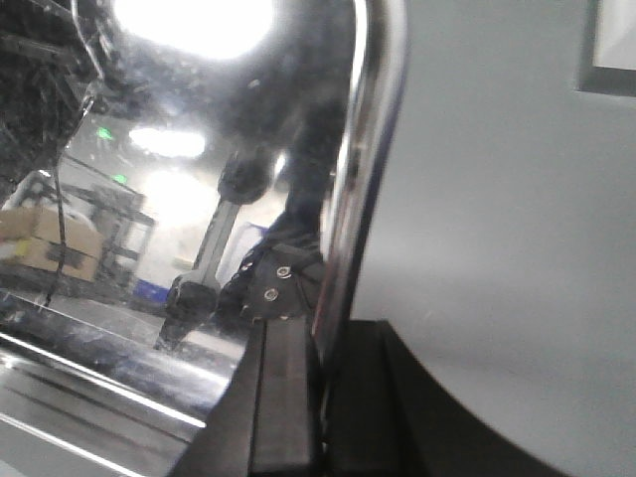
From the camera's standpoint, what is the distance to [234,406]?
0.082m

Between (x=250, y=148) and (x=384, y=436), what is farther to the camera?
(x=250, y=148)

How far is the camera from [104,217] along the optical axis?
0.198 m

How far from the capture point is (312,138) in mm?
166

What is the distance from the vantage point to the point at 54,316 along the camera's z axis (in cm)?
19.7

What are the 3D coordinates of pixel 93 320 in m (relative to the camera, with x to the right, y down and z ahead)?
(-0.088, 0.039, 0.194)

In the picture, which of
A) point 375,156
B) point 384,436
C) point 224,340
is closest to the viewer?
point 384,436

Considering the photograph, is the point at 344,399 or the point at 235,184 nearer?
the point at 344,399

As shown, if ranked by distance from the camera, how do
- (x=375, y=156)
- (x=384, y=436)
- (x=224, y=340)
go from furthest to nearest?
(x=224, y=340) → (x=375, y=156) → (x=384, y=436)

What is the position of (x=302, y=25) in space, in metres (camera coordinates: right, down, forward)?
(-0.005, -0.066, 0.164)

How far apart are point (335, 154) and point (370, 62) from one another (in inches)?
1.51

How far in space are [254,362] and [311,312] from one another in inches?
1.03

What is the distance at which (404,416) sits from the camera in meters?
0.074

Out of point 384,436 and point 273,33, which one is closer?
point 384,436

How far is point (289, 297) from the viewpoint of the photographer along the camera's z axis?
0.165 meters

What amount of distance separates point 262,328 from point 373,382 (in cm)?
2.6

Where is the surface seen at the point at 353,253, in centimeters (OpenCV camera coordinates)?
(0.8, 0.7, 11.3)

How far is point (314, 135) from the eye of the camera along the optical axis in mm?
165

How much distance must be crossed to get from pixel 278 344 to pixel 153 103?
0.374ft

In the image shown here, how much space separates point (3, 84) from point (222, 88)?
94 mm

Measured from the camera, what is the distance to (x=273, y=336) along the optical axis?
9.9 centimetres

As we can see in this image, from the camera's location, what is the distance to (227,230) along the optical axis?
16.7 centimetres

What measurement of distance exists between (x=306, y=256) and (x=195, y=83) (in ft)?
0.237
